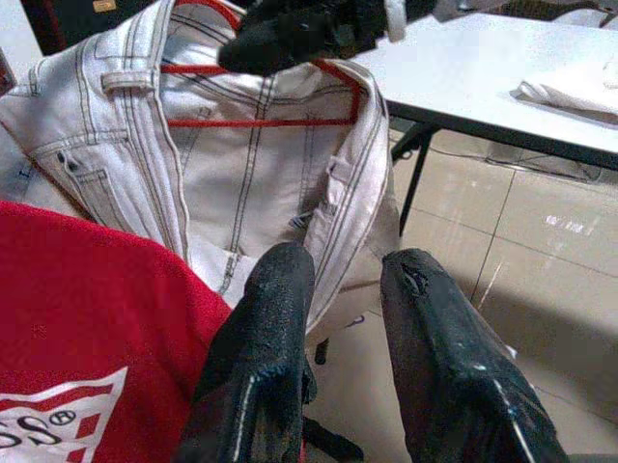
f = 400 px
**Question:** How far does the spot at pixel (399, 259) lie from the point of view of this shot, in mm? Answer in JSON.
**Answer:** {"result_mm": 90}

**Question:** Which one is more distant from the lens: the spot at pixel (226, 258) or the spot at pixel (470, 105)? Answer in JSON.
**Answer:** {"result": "spot at pixel (470, 105)"}

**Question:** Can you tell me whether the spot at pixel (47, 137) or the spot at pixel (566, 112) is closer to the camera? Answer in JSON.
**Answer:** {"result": "spot at pixel (47, 137)"}

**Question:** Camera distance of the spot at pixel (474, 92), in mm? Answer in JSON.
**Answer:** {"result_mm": 531}

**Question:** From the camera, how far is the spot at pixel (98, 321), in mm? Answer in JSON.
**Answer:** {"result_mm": 188}

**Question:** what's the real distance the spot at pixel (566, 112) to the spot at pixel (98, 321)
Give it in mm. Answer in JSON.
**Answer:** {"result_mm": 547}

